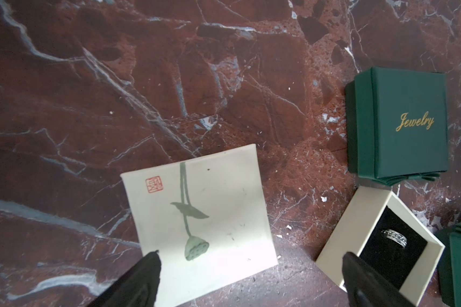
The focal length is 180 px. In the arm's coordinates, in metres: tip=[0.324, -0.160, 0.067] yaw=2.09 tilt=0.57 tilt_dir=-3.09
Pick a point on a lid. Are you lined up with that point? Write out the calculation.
Lid: at (202, 223)
Where the gripper would land: (239, 237)
Error right in the picture ≈ -0.024 m
Error up in the picture ≈ 0.012 m
Picture right, in the arm's axes = (cos(yaw), sin(yaw)) = (cos(2.09), sin(2.09)) = (-0.496, 0.868)
Picture up, in the arm's axes = (-sin(yaw), cos(yaw)) = (-0.868, -0.496)
Move = error right × picture right + error up × picture up = -0.024 × (-0.496, 0.868) + 0.012 × (-0.868, -0.496) = (0.001, -0.027) m
New position = tip + move = (0.324, -0.160) + (0.001, -0.027) = (0.325, -0.187) m
Length of the move = √(0.001² + (-0.027)²) = 0.027 m
Lined up (within 0.02 m)? 0.027 ≥ 0.02, so no
